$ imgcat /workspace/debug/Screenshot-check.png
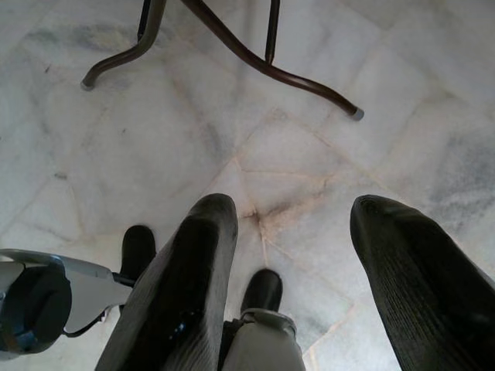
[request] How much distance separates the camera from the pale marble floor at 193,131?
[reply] About 71.3 cm.
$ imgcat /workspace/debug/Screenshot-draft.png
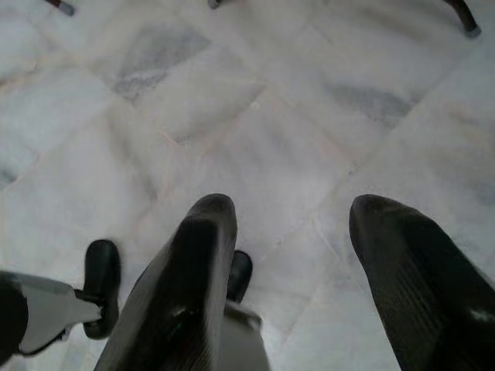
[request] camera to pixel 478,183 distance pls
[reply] About 65.6 cm.
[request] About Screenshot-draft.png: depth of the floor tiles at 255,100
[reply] Maybe 72.0 cm.
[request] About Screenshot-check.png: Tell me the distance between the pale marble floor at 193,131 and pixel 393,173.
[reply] Straight line: 44.3 cm.
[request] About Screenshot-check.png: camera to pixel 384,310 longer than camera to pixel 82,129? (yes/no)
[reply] No.
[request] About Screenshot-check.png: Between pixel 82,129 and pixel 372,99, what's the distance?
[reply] Somewhere around 67.3 cm.
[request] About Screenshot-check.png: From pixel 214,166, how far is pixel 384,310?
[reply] I get 63.0 cm.
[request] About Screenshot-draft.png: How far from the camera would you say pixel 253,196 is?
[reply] Maybe 67.4 cm.
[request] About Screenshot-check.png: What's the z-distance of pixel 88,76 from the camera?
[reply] I'd say 70.8 cm.
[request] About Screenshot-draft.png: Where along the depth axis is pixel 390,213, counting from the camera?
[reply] 8.0 cm or so.
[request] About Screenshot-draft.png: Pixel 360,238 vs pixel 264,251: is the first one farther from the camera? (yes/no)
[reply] No.
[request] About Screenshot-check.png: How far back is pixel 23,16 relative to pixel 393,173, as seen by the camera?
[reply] Depth difference is 16.8 cm.
